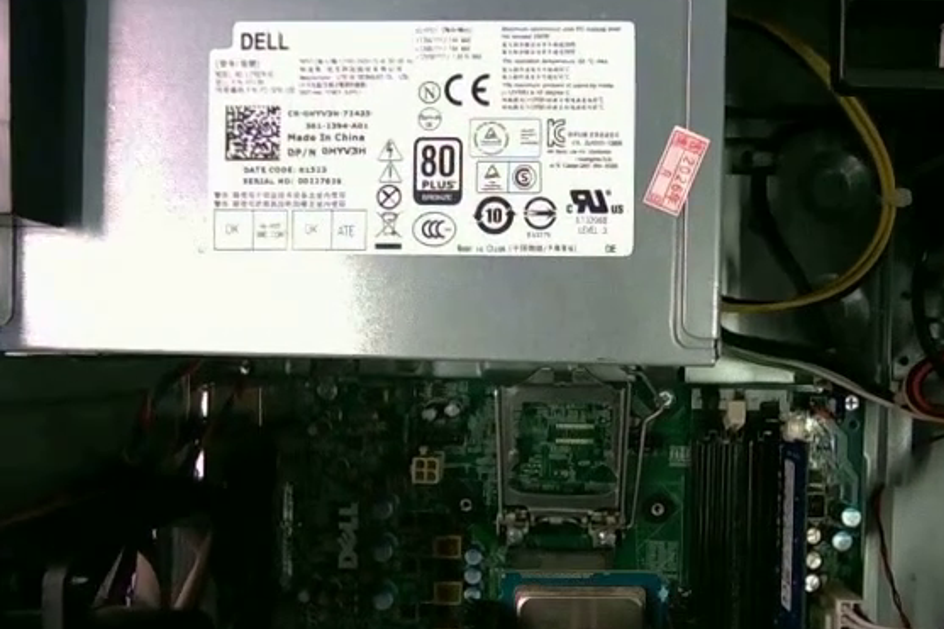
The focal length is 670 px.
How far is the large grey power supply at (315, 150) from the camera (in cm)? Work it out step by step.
Physical size ≈ 12.4 cm
Endpoints: (11, 146), (723, 156)
Size in pixels = √((723 - 11)² + (156 - 146)²) = 712 px
Distance = focal length · physical size / size in pixels = 670 · 12.4 / 712 = 11.7 cm
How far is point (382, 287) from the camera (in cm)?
12.1
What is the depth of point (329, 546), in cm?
26.4
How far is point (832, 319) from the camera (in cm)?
27.0
